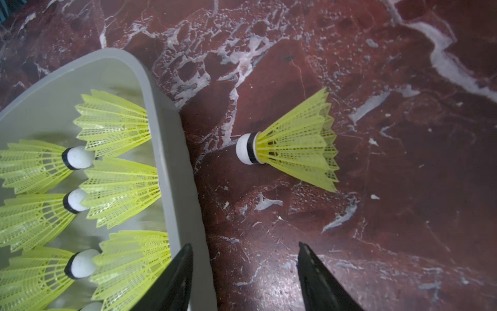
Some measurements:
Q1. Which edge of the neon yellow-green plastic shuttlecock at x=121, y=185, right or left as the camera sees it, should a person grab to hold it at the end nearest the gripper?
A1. right

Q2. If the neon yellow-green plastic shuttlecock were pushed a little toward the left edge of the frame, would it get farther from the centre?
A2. yes

